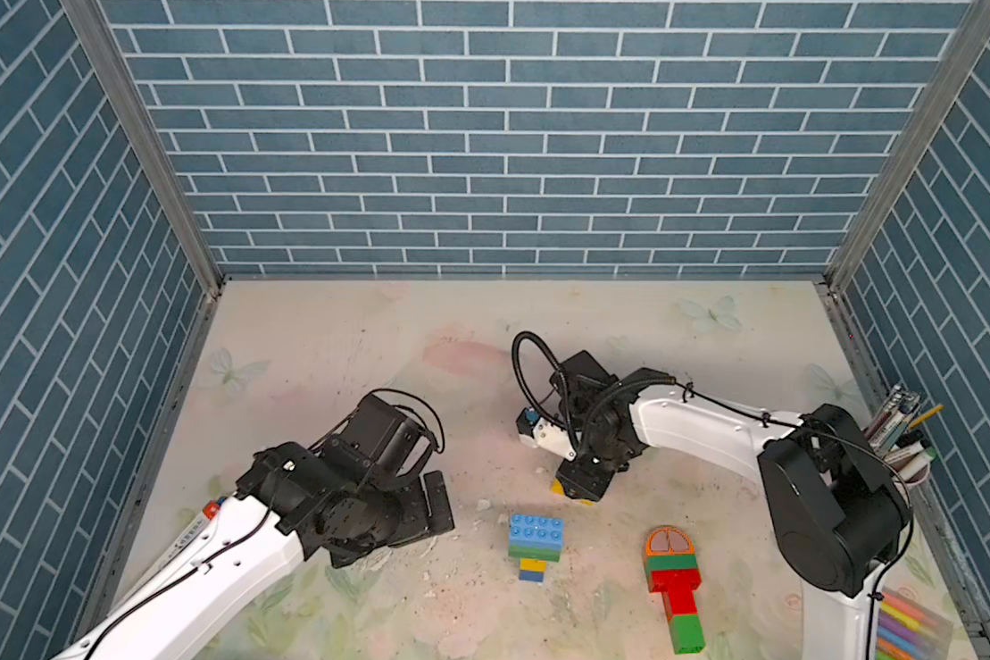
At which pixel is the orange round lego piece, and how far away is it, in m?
(662, 540), 0.886 m
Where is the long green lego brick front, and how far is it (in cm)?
(654, 564), 89.4 cm
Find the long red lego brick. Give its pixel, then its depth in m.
(663, 580), 0.860 m
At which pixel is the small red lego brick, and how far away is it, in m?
(684, 598), 0.845 m
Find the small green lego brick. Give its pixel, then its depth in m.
(687, 631), 0.821 m
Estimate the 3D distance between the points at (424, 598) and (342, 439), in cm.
37.8
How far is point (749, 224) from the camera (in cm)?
118.3
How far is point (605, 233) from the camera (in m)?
1.197
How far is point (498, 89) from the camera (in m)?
0.977
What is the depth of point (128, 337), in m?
0.997
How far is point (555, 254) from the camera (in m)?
1.230
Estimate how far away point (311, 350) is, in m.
1.149
